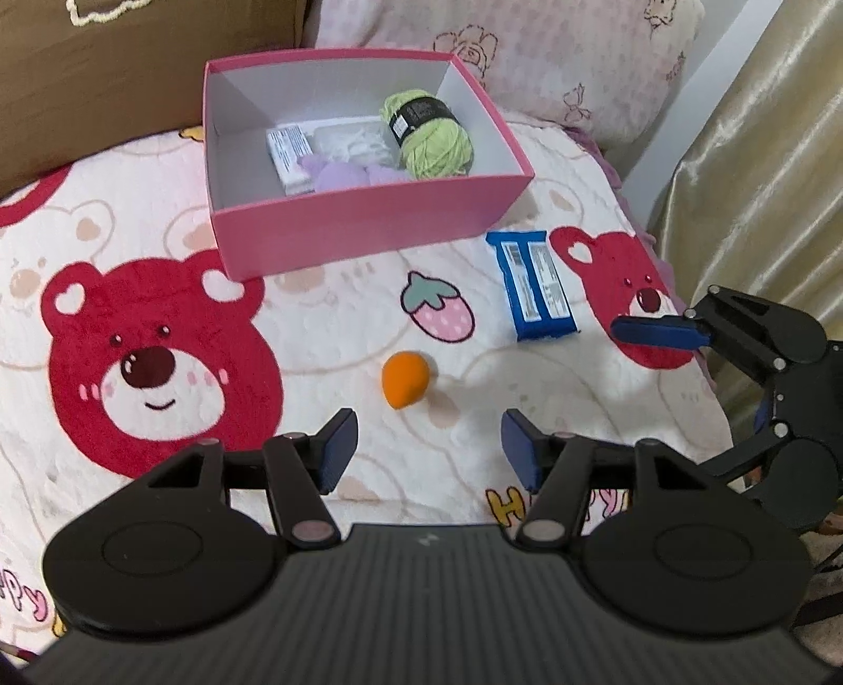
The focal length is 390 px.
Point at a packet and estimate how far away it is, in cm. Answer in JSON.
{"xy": [535, 284], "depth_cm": 42.1}
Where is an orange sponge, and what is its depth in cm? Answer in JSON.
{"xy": [404, 385], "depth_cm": 31.9}
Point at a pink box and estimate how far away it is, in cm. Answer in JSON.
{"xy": [364, 232], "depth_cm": 34.1}
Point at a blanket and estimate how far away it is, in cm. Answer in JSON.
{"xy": [157, 448], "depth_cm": 25.6}
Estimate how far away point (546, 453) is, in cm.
10.8
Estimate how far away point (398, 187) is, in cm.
29.5
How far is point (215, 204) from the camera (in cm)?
25.7
